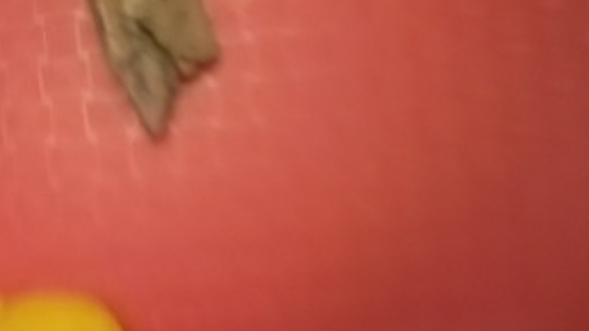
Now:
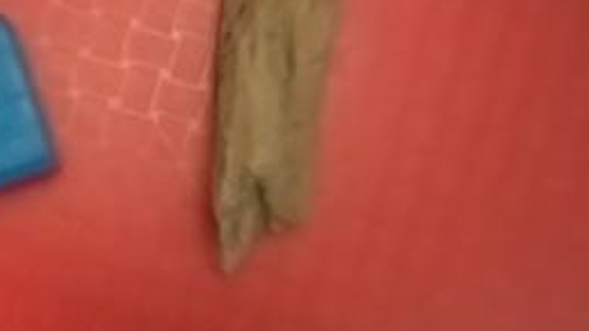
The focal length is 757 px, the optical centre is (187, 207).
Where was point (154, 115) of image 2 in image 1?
[39, 19]
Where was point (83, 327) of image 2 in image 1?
[46, 243]
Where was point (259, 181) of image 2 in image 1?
[141, 23]
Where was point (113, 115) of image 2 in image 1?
[2, 34]
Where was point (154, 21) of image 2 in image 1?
out of view
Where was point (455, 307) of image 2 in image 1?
[405, 86]
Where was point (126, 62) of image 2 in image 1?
out of view
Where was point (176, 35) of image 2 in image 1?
out of view
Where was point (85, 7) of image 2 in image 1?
out of view
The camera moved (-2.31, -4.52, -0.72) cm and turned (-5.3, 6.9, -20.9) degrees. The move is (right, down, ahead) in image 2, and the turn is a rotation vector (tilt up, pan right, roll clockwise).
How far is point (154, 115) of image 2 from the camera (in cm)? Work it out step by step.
In image 1: (39, 19)
Lens distortion: small
Corrected for the turn = (39, 19) rotated by (5.3, -6.9, 20.9) degrees = (33, -122)
Shift in y = -122 − 115 = -237 px
Pixels from centre = -122 − 207 = -329 px
Depth = (focal length × move down − pixels from centre × move ahead) ÷ shift = (757 × (-4.52) − (-329) × (-0.72)) ÷ (-237) = (-3421.64 − 236.88) ÷ (-237) = -3658.52 ÷ (-237) = 15.4 cm
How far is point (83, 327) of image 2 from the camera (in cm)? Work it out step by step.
In image 1: (46, 243)
Lens distortion: small
Corrected for the turn = (46, 243) rotated by (5.3, -6.9, 20.9) degrees = (-40, 103)
Shift in y = 103 − 327 = -224 px
Pixels from centre = 103 − 207 = -104 px
Depth = (focal length × move down − pixels from centre × move ahead) ÷ shift = (757 × (-4.52) − (-104) × (-0.72)) ÷ (-224) = (-3421.64 − 74.88) ÷ (-224) = -3496.52 ÷ (-224) = 15.6 cm
